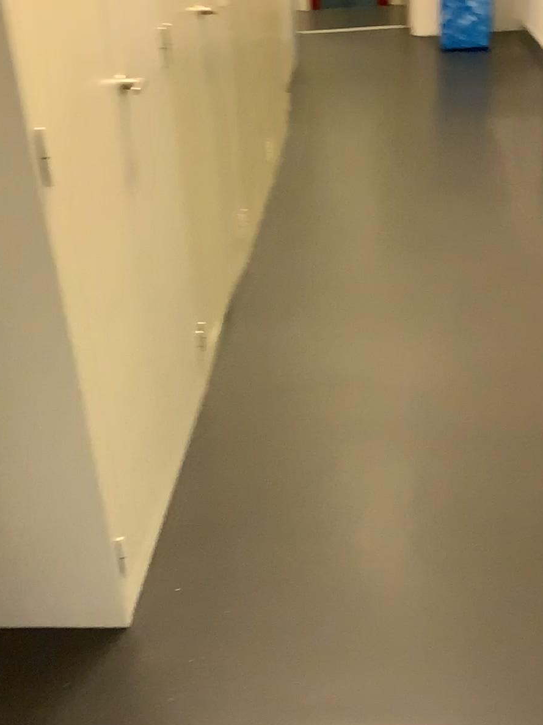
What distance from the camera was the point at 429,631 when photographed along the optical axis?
6.18 ft

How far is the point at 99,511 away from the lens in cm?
185

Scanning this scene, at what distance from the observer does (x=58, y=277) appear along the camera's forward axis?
5.39 feet

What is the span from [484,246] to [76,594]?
2.35m

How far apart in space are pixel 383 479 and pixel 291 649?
0.61 metres

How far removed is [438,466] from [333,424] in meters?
0.34

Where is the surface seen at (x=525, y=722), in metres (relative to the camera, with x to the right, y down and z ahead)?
(0.44, 0.63, 1.66)

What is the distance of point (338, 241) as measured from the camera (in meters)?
3.88

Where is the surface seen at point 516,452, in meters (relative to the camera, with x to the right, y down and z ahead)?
(0.62, 0.23, 2.42)

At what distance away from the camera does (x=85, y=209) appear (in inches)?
70.7

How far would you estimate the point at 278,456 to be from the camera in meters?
2.50

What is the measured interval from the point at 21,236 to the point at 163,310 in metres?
0.79

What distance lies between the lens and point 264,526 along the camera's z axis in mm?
2239

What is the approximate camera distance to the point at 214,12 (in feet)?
10.5

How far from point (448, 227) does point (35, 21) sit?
264 centimetres

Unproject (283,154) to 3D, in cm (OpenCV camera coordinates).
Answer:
(6, -107, 503)

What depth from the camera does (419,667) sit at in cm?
180
